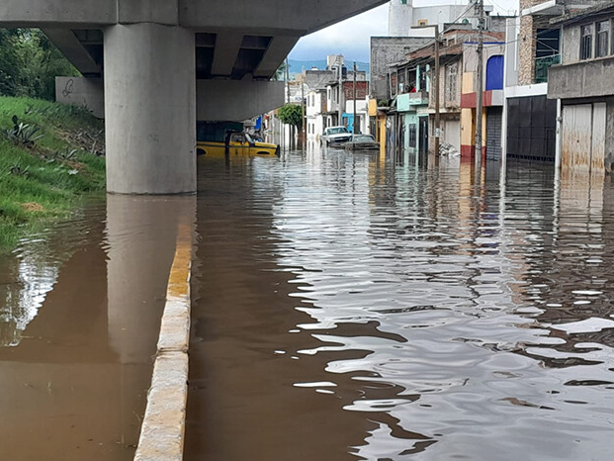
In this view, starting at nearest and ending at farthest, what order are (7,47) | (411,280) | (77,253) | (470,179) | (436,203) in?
(411,280)
(77,253)
(436,203)
(470,179)
(7,47)

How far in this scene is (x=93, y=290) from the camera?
9477mm

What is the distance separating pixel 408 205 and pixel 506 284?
10037 millimetres

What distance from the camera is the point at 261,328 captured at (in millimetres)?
7764

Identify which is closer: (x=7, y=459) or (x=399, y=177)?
(x=7, y=459)

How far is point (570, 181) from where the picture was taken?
96.5 feet

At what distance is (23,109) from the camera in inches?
1262

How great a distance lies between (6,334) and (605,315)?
5072 millimetres

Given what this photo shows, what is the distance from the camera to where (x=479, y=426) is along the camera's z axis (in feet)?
17.4

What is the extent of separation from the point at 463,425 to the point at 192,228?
10221 mm

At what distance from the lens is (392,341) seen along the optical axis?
726 centimetres

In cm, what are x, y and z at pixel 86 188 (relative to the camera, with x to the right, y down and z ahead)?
(-512, -98, 2186)

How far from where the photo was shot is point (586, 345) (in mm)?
7150

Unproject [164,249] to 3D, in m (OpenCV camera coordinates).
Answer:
(-1.89, 0.26, 12.45)

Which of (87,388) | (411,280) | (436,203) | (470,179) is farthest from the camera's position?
(470,179)

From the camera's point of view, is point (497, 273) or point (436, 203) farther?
point (436, 203)

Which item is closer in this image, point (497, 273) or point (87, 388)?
point (87, 388)

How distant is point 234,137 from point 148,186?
120 ft

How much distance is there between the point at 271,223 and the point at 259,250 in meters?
3.65

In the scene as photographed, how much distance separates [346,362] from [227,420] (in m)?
1.47

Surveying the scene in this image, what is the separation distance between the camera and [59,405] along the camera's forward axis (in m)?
5.63

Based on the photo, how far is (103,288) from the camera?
9.59 meters

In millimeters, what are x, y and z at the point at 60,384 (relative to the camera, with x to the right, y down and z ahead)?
(-1589, 992, 6074)
